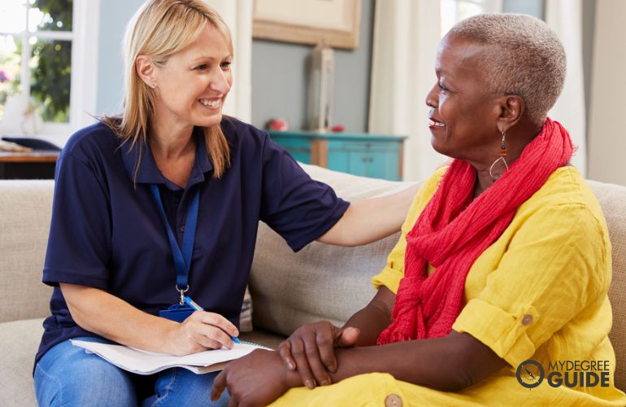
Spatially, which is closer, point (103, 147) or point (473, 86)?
point (473, 86)

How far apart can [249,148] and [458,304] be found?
749mm

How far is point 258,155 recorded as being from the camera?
74.5 inches

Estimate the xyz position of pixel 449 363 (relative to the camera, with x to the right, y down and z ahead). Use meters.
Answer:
(0.21, 0.25, 1.21)

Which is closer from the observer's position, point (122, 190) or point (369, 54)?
point (122, 190)

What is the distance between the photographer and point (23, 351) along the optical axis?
77.9 inches

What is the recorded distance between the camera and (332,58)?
4582 millimetres

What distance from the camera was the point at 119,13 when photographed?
3.91 metres

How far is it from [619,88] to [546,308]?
5483mm

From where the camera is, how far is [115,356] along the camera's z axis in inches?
61.4

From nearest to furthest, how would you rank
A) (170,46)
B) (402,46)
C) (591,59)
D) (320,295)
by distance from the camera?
(170,46) → (320,295) → (402,46) → (591,59)

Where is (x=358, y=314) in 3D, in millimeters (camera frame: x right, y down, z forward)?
(92, 221, 1544)

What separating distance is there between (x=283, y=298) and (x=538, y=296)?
1072 millimetres

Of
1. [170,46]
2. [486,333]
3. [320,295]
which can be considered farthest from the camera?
[320,295]

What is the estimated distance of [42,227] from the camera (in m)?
2.23

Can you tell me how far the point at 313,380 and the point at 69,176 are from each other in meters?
0.75

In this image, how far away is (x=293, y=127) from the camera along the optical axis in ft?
15.6

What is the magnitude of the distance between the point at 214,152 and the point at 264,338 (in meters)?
0.63

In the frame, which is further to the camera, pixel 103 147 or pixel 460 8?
pixel 460 8

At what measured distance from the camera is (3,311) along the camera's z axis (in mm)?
2180

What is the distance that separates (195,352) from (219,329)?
7cm

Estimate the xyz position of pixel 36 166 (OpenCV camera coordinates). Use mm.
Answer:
(-1263, -169, 3545)

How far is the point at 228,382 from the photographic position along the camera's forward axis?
131cm
